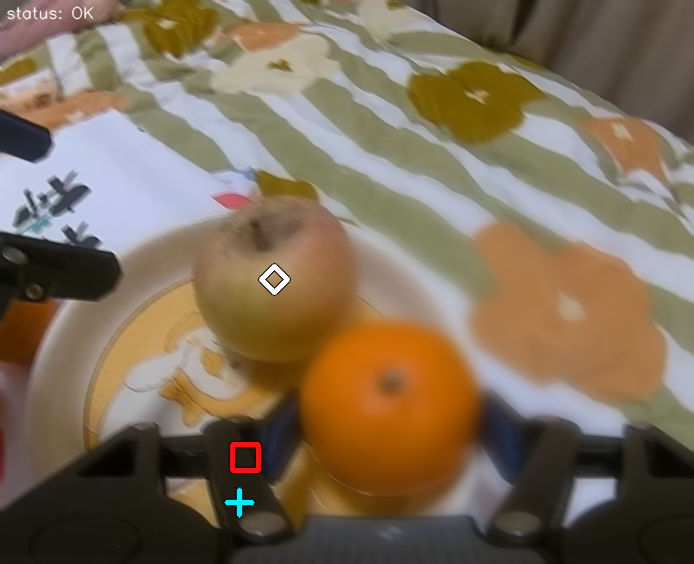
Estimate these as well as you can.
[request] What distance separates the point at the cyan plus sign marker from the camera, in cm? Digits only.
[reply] 6.4
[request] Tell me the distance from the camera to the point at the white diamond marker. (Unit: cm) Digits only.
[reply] 16.0
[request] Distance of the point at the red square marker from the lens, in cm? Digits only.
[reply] 8.0
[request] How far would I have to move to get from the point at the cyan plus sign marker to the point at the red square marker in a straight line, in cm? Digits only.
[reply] 1.7
